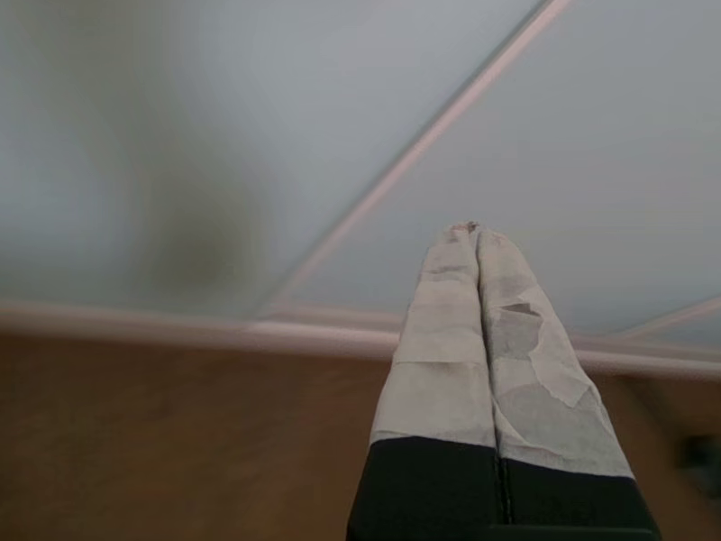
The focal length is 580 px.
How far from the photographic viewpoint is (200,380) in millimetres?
901

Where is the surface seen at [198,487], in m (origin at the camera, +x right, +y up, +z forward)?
(-0.226, -0.306, 0.840)

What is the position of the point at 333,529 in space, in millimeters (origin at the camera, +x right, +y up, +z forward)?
(-40, -393, 880)

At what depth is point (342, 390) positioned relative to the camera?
3.205 ft

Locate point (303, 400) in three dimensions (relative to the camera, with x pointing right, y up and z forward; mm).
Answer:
(-89, -210, 946)

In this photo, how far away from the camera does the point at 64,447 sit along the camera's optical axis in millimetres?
801

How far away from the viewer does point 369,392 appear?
3.245 ft

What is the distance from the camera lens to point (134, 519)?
0.80 meters

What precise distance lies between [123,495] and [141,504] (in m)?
0.03

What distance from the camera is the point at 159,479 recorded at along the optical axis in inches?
32.53

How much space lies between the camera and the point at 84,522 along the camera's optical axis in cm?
77.5

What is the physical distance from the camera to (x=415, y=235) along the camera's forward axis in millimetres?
614

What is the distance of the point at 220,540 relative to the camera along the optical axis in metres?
0.82
